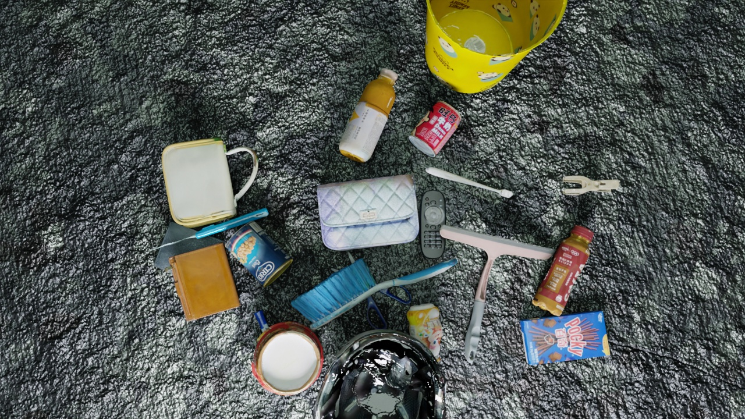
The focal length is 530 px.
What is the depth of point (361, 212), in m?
1.00
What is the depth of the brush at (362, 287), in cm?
102.5
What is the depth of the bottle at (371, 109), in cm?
105.8
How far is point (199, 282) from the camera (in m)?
1.01
